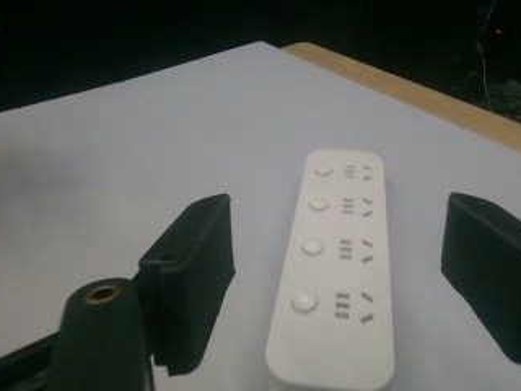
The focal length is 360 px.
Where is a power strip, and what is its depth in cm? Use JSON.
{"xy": [331, 346], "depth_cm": 18.4}
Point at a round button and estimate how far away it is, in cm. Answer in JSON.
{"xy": [311, 246], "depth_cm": 23.5}
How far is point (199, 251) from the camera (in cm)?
7.4
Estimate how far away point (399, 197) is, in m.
0.319
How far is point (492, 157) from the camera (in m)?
0.366
